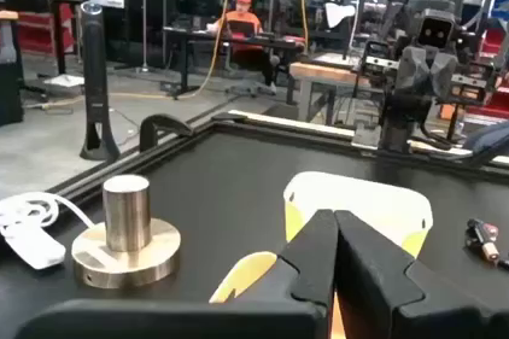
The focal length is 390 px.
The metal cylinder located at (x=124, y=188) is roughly 4.0 cm across.
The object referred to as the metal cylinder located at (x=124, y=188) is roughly 7.4 cm long.
